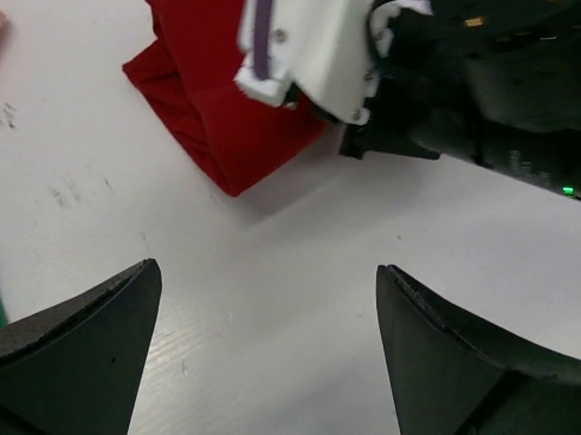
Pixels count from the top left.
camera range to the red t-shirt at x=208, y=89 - 345 millimeters.
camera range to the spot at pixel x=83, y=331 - 93 millimeters.
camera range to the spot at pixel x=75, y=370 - 90 millimeters.
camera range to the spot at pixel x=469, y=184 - 432 millimeters.
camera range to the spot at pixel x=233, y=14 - 376 millimeters.
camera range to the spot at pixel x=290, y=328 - 363 millimeters.
